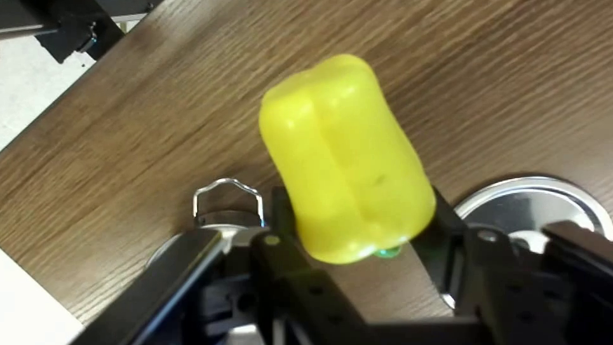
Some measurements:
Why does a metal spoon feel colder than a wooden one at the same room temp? Metal conducts heat away from your skin faster than wood does.
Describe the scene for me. A black gripper is holding a shiny yellow pepper-shaped object above a brown wood-grain surface. Below it are a round metallic item on the right and another metal item with a wire loop handle on the left, both partly hidden by the gripper. Pale areas show past the surface's edge on the left.
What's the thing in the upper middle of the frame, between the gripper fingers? It looks like a yellow bell pepper, probably a toy one.
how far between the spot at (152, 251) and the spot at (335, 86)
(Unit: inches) 7.5 inches
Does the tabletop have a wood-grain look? Yes, the surface is brown with visible wood grain.
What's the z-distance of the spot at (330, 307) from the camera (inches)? 3.6 inches
